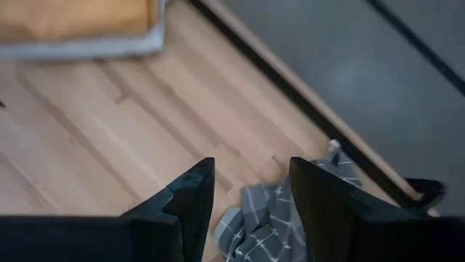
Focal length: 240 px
How far are the tips of the gripper jaws from the fabric located at column 36, row 20, in inches? Digits only.
17.5
In the robot's wrist image, does the tool tip move up or down to aim at the cloth located at column 259, row 233?
down
The cloth located at column 259, row 233 sits on which side of the fingers, left or right?
right
How far past the fingertips, in the pointing direction, is the cloth located at column 259, row 233, in inches? Digits only.
7.7
